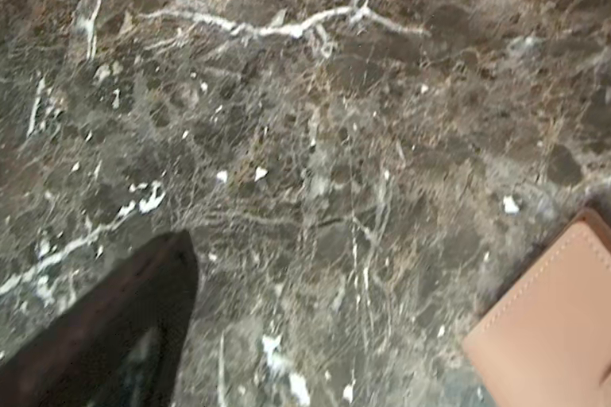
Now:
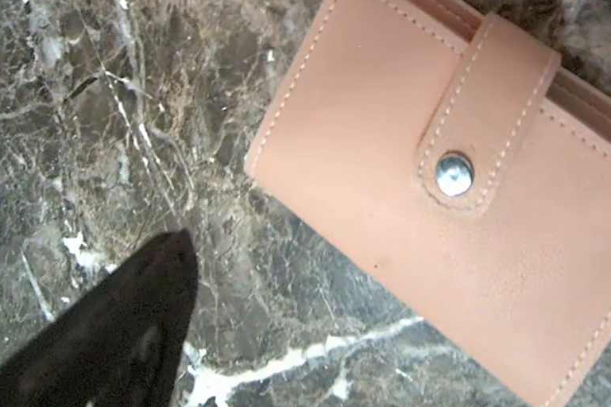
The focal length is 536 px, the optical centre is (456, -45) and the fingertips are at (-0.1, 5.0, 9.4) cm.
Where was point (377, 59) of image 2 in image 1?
[584, 298]
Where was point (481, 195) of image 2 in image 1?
out of view
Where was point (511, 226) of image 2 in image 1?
out of view
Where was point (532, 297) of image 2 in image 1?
out of view
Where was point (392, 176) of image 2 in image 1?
[579, 390]
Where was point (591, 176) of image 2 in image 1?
out of view
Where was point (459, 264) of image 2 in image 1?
out of view
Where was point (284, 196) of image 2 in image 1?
[487, 380]
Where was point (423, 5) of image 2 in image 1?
out of view
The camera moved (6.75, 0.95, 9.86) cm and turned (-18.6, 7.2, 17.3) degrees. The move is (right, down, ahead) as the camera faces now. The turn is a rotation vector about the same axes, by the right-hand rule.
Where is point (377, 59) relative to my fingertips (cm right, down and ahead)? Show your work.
Same point in image 1: (584, 298)
Lens distortion: small
Corrected for the turn = (584, 298) rotated by (18.6, -7.2, -17.3) degrees = (562, 51)
Shift in x = 562 - 377 = 185 px
Pixels from centre = 562 - 456 = 106 px
Depth = (focal length * move right - pixels from centre * move ahead) / shift = (536 * 6.75 - 106 * 9.86) / 185 = (3618 - 1045.16) / 185 = 2572.84 / 185 = 13.9 cm
Right of the camera ≈ -2.0 cm
Down from the camera ≈ 2.5 cm
From the fingertips = (right, down, depth) - fingertips = (-2.0, 2.5, 13.9) - (-0.1, 5.0, 9.4) = (-1.9, -2.5, 4.5) cm
Is that point where the fingertips would close? no
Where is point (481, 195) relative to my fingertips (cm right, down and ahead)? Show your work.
Same point in image 1: out of view, so can't triangulate
Depth by eye ≈ 13.5 cm
Right of the camera ≈ 0.6 cm
Down from the camera ≈ 5.6 cm
From the fingertips = (right, down, depth) - fingertips = (0.6, 5.6, 13.5) - (-0.1, 5.0, 9.4) = (0.7, 0.6, 4.1) cm
Is that point where the fingertips would close? no
